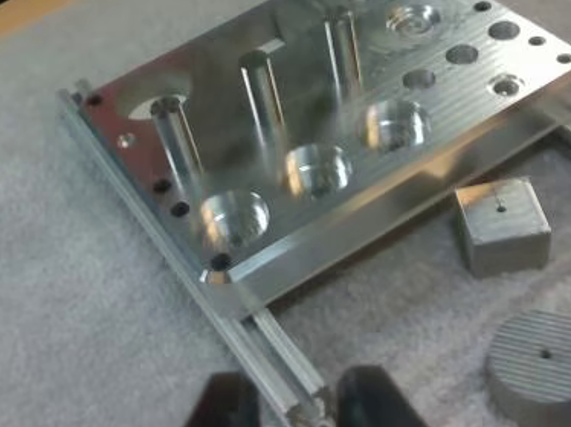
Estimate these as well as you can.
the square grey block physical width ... 1.7 in
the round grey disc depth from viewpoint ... 16.8 in
